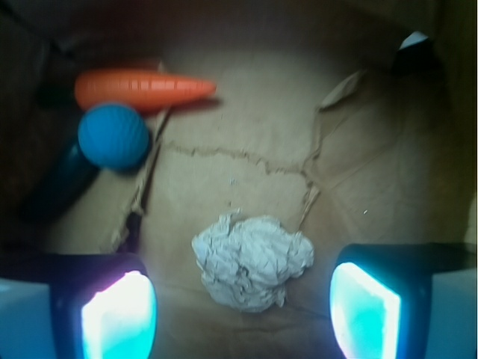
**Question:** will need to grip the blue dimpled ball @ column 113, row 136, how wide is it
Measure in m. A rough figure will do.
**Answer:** 0.04 meters

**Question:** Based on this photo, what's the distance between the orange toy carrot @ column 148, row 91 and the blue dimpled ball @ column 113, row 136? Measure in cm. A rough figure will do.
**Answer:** 4 centimeters

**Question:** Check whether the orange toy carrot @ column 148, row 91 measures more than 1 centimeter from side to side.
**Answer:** Yes

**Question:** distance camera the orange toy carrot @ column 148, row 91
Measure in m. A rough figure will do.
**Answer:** 0.15 meters

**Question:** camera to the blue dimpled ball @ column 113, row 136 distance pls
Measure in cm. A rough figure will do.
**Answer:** 13 centimeters

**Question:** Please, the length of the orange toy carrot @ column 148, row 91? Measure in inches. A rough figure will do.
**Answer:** 4 inches

